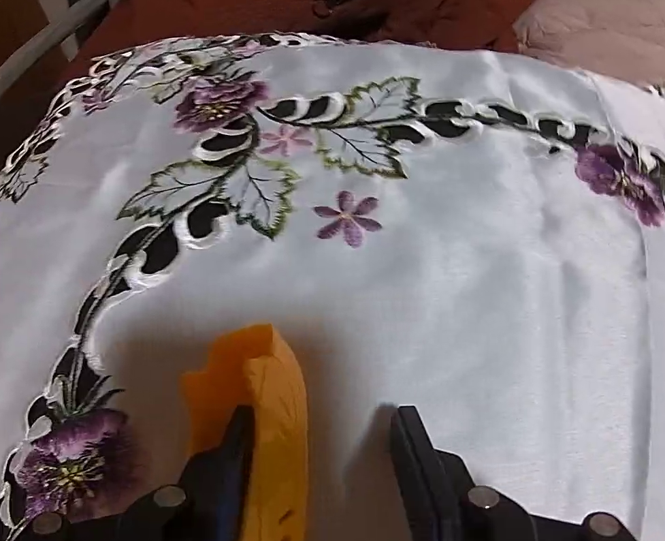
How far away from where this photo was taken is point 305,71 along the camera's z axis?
25.0cm

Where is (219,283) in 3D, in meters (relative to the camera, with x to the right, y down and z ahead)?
(-0.044, 0.005, 0.161)

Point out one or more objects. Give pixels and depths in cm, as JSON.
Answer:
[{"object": "embroidered bench cloth", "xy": [503, 272], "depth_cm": 15.6}]

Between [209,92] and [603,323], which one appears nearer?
[603,323]

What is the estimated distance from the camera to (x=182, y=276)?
16.4 centimetres

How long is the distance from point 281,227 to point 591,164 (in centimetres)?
16.5

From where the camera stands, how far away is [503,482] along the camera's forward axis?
0.112 metres

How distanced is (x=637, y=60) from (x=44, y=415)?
0.536m

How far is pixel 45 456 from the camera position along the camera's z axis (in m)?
0.121

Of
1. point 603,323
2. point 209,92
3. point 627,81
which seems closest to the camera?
point 603,323

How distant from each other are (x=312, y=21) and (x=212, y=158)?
0.325 metres

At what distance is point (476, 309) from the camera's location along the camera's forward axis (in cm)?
14.8

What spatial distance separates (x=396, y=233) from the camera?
17.0 centimetres

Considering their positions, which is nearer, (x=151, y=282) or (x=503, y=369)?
(x=503, y=369)

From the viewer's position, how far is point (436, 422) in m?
0.126

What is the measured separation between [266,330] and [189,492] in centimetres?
5.7

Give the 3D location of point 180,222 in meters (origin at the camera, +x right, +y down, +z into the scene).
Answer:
(-0.069, -0.023, 0.181)

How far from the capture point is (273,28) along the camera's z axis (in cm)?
42.1
